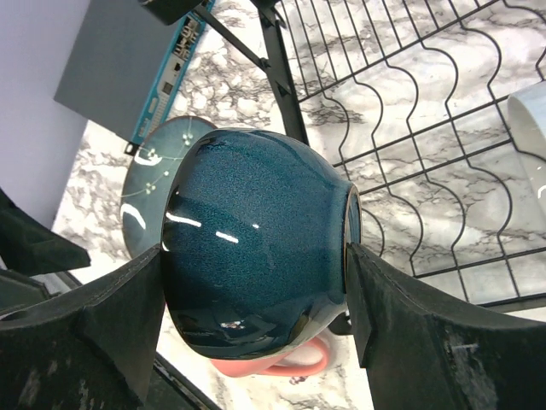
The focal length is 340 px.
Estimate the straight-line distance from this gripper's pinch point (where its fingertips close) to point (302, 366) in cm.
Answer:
26.0

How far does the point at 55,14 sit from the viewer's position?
0.611m

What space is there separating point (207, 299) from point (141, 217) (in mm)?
380

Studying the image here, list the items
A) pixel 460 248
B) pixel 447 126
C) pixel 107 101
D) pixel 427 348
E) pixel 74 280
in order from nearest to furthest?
pixel 427 348 < pixel 460 248 < pixel 447 126 < pixel 107 101 < pixel 74 280

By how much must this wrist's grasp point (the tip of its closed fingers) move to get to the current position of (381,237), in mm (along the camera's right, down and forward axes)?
(113, 11, 190)

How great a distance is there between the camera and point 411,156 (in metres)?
0.336

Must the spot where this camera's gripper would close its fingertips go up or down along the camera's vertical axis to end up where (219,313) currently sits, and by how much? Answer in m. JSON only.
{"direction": "down", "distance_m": 0.020}

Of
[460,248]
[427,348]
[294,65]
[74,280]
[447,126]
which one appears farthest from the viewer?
[74,280]

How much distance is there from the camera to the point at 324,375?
1.142ft

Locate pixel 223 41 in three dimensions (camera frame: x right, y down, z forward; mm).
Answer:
(-77, -248, 497)

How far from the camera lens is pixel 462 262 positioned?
0.980ft

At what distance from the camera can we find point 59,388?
6.7 cm

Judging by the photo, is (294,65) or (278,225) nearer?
(278,225)

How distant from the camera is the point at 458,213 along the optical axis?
12.07 inches

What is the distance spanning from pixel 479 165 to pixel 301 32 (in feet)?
0.887

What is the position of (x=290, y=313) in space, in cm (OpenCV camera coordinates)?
(0.6, 4.0, 12.6)

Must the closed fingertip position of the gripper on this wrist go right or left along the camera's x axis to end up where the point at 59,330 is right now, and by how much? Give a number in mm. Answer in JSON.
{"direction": "left", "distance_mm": 37}

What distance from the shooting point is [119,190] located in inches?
22.57

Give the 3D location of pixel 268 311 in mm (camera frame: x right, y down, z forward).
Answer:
(-3, 38, 124)

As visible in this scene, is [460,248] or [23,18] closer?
[460,248]

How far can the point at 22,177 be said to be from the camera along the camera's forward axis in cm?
65.2

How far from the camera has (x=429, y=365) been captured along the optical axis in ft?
0.214

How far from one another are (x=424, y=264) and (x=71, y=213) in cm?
63.2

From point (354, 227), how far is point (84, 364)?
115 millimetres

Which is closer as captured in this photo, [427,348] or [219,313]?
[427,348]

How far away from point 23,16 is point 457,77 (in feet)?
2.304
